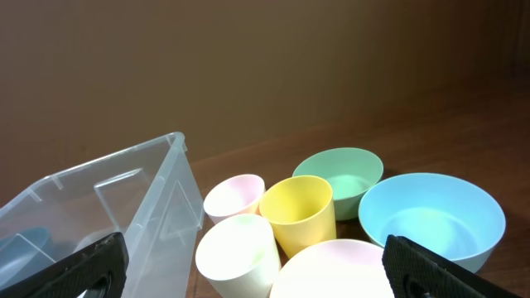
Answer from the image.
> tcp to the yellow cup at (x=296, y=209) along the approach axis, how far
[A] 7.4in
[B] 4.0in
A
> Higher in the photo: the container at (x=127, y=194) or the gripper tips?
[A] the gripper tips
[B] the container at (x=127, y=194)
B
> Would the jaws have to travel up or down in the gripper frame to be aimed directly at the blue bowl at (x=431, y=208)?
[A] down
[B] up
A
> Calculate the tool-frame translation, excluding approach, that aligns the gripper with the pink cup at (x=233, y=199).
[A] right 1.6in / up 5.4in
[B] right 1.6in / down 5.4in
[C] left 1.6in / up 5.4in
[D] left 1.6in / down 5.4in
D
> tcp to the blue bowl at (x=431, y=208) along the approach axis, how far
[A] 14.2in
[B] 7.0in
B
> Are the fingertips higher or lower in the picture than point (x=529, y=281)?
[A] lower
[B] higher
B
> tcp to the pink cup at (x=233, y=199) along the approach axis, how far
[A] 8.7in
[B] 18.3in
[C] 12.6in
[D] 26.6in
A
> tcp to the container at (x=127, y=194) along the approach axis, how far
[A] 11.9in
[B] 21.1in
A
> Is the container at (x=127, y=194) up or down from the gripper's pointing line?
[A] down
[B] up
A
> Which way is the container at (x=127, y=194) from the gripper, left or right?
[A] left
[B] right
A
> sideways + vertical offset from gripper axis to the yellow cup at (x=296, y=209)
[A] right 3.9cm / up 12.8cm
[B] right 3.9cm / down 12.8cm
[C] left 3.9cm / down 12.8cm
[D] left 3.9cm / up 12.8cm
B
